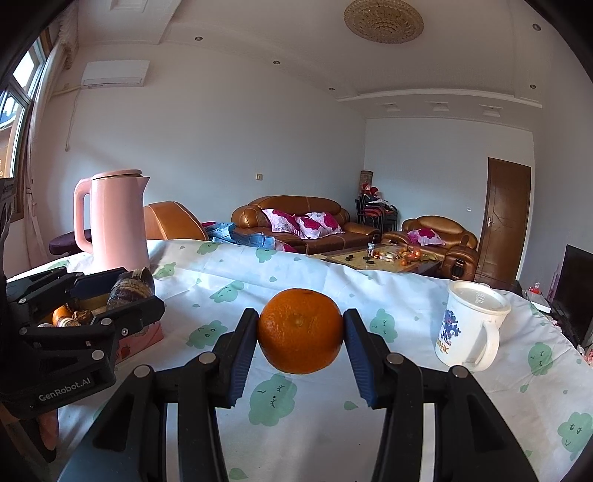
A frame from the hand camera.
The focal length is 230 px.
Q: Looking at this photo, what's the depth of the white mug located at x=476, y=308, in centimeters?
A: 19.0 cm.
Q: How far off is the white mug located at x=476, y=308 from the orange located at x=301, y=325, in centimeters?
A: 21.6 cm.
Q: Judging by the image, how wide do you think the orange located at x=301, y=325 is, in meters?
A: 0.042 m.
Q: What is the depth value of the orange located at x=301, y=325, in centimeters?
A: 10.2 cm.
